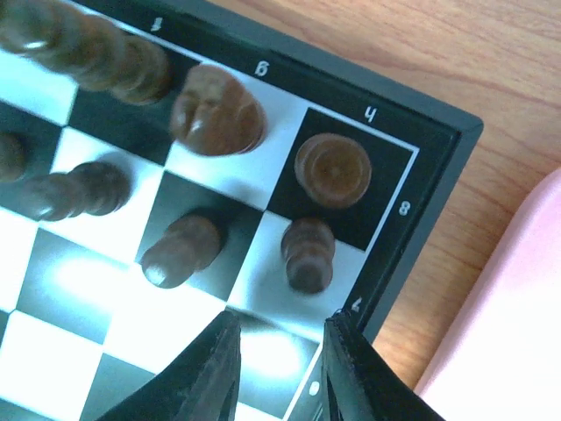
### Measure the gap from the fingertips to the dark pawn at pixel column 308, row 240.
Roughly 3.0 centimetres.

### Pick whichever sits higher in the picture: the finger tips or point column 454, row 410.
The finger tips.

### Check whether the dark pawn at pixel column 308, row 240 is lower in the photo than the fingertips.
No.

